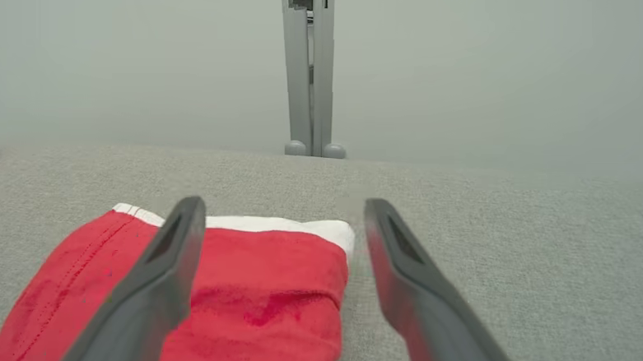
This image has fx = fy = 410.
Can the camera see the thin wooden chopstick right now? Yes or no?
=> No.
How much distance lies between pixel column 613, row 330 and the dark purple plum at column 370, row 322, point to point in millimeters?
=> Not found.
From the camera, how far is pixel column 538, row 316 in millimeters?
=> 252
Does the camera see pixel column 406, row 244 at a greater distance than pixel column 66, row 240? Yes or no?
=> No.
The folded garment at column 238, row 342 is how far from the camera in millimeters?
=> 183
